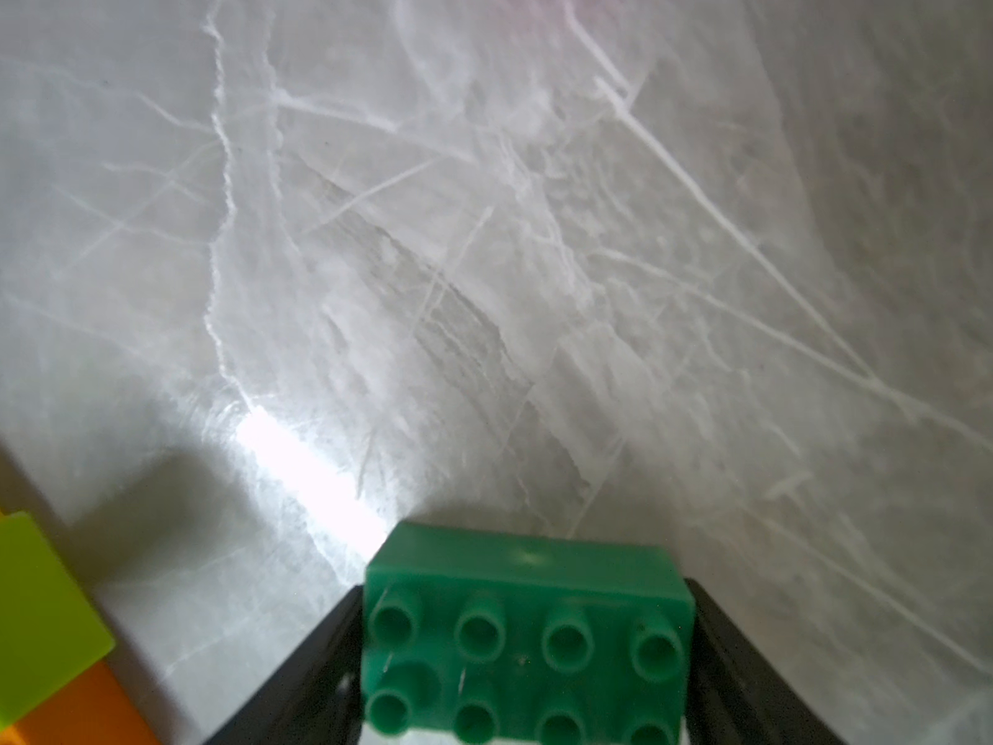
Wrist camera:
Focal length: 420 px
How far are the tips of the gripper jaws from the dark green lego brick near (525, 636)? ~1.7 cm
